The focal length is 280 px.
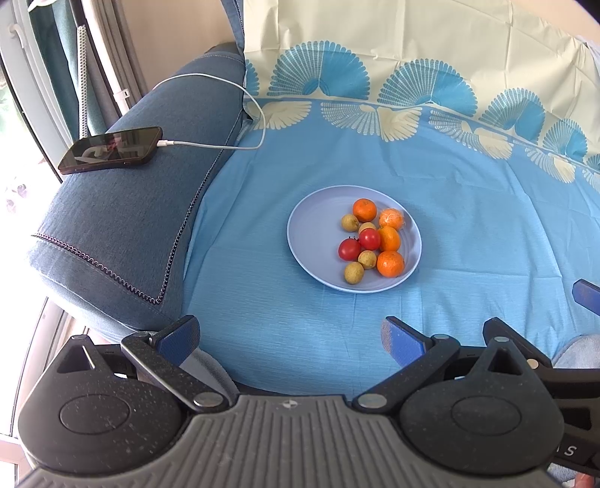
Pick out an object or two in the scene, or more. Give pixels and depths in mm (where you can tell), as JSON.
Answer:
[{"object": "blue sofa armrest", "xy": [124, 225], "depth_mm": 278}, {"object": "phone", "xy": [113, 150], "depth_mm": 306}, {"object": "white cable", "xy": [225, 146]}, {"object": "light blue plate", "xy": [315, 229], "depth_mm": 419}]

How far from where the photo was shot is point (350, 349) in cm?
31.9

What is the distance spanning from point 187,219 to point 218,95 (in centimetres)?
28.0

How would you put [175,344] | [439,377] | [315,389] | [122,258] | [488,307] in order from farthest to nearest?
1. [488,307]
2. [315,389]
3. [122,258]
4. [175,344]
5. [439,377]

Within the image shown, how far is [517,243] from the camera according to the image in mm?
392

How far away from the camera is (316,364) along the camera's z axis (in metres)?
0.313

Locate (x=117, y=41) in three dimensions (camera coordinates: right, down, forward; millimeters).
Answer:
(-597, -712, 602)

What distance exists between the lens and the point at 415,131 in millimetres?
578

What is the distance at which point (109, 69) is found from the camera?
1.768 feet

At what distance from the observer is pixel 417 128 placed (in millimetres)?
583

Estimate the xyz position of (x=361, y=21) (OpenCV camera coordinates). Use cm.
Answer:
(16.7, -55.5, 49.2)

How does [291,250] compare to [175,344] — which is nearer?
[175,344]

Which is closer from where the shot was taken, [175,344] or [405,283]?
[175,344]

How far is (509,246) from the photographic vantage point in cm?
39.0

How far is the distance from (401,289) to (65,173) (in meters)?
0.505

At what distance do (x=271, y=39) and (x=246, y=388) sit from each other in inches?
28.39

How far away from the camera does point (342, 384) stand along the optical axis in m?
0.299

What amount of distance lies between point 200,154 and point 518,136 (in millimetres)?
854
